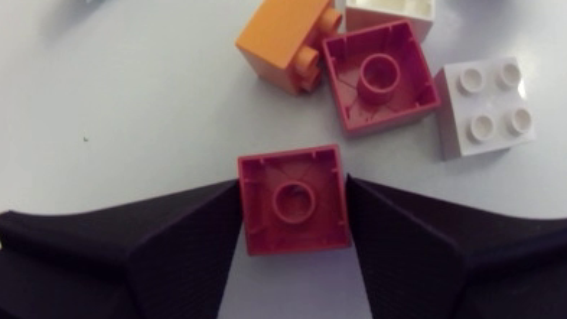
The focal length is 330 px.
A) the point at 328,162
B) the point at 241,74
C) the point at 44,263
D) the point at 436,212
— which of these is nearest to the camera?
the point at 44,263

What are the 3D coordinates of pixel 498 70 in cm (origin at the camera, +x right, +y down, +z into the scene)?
(7.3, -2.7, 9.1)

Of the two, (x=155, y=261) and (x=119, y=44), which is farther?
(x=119, y=44)

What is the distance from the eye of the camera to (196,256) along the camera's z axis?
0.07m

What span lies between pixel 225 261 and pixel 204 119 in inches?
2.43

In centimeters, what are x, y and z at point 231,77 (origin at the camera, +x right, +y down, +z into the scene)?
(-2.1, -3.3, 13.0)

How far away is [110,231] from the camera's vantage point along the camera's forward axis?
0.164ft

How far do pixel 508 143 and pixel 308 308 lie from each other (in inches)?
3.66

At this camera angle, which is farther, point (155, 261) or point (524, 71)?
point (524, 71)

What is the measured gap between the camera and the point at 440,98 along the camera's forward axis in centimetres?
10.5

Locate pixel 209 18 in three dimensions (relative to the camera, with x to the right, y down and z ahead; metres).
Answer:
(-0.034, -0.062, 0.134)

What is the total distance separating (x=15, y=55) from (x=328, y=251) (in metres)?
0.23

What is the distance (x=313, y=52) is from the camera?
97 mm

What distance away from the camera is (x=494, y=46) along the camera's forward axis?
111 millimetres

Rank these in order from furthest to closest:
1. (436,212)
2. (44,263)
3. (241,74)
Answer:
(241,74) > (436,212) > (44,263)

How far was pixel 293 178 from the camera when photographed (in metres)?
0.10

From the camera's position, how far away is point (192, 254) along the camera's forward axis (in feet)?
0.22

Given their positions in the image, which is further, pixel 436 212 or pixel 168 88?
pixel 168 88

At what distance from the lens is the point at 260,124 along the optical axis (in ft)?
0.41

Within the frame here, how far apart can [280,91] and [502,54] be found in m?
0.10

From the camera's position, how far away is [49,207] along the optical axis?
0.467 ft

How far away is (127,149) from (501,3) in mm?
183

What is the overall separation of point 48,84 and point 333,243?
172 millimetres
